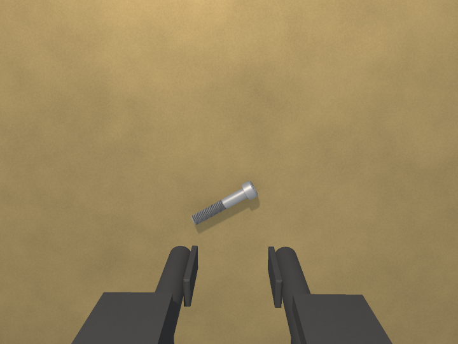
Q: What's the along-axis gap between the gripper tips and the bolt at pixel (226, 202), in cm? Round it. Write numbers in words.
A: Six centimetres
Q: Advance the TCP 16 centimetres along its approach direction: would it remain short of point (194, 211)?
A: Nope
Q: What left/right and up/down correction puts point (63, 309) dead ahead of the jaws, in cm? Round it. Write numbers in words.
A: Ten centimetres left and seven centimetres down
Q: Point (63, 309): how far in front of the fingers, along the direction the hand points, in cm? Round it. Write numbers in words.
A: Eight centimetres
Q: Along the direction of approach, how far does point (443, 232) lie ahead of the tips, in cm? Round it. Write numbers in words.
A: Seven centimetres
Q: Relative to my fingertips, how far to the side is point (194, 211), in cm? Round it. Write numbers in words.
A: Two centimetres left
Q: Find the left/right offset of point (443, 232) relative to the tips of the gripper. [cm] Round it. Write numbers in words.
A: Eleven centimetres right
